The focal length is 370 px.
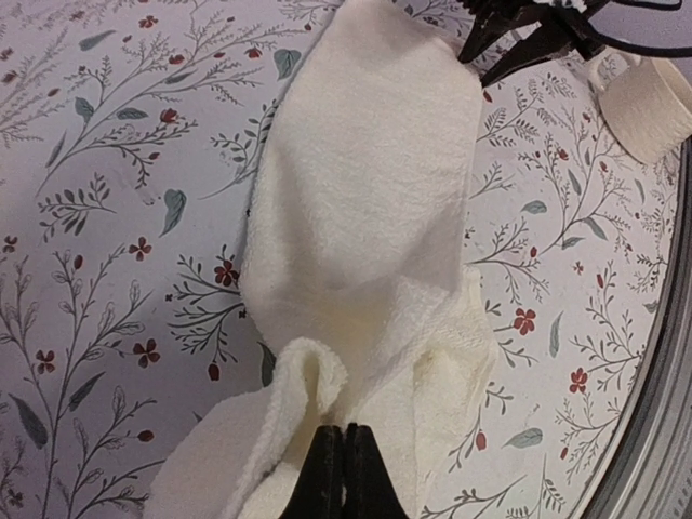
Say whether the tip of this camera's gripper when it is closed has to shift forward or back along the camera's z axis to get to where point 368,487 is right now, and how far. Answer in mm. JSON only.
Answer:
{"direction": "back", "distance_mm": 29}

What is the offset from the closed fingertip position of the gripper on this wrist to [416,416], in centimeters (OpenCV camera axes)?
(3.6, 2.8, 7.4)

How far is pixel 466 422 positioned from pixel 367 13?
0.983ft

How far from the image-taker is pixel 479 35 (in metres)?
0.228

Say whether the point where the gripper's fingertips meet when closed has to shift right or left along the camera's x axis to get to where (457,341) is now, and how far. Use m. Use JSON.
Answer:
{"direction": "right", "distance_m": 0.059}

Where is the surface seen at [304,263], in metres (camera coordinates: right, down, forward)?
(-0.019, 0.004, 0.179)

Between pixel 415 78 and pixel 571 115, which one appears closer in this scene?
pixel 415 78

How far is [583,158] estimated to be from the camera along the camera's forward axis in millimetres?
269

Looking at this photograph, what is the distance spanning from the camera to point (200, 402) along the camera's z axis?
0.159m

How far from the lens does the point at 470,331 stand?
0.601 feet

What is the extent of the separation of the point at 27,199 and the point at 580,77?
1.655ft

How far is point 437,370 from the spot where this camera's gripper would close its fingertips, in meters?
0.097

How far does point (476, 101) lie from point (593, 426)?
0.251m

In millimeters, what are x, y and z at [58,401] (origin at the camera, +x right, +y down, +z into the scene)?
(-147, 76, 141)

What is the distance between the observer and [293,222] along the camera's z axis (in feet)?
0.612

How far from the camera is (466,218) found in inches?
8.66

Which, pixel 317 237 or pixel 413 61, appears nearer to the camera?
pixel 317 237

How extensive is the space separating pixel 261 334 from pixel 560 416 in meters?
0.192

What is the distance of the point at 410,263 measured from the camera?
0.191m

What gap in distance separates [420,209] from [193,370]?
0.149 metres

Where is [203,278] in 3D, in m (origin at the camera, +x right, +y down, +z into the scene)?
(-0.070, 0.012, 0.178)

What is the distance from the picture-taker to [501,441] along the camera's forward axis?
0.181 meters

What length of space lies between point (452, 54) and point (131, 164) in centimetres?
24.9

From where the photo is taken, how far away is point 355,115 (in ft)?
0.719

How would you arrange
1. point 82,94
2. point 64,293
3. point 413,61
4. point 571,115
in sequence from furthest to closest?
point 571,115 → point 413,61 → point 82,94 → point 64,293

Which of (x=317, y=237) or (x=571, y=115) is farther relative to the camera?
(x=571, y=115)

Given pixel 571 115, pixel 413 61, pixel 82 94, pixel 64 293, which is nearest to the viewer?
pixel 64 293
